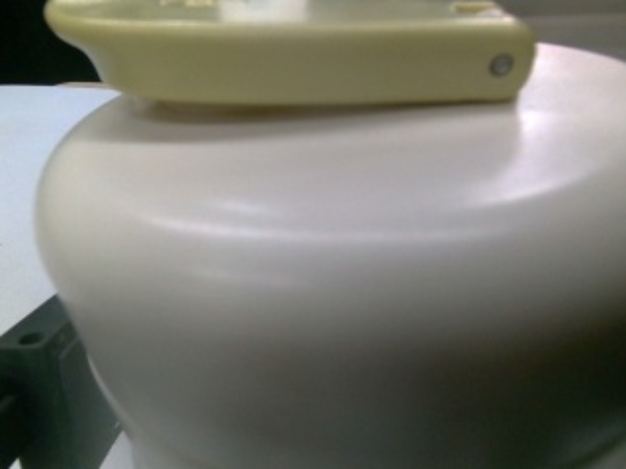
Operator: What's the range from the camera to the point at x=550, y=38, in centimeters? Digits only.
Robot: 131.6
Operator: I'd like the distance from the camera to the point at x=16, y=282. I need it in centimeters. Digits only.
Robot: 22.0
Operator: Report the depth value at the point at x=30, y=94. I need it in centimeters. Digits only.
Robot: 56.1
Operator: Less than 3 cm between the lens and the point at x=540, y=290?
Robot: No
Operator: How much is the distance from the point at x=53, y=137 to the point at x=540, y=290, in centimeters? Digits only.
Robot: 47.0
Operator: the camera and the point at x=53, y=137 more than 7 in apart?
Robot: Yes
